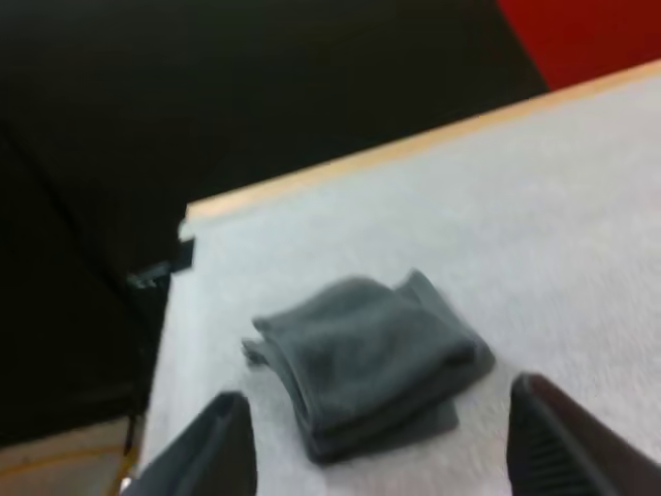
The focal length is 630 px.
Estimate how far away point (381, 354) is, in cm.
48.3
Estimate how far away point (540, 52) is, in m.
1.05
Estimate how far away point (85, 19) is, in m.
0.92
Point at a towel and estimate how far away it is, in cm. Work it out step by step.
Pixel: (370, 359)
Endpoints: (291, 400), (465, 325)
Span in pixels = √((465 - 291)² + (400 - 325)²) = 189 px
Actual span ≈ 15.7 cm
Distance from the camera = focal length × actual span / span in pixels = 630 × 15.7 / 189 = 52.3 cm
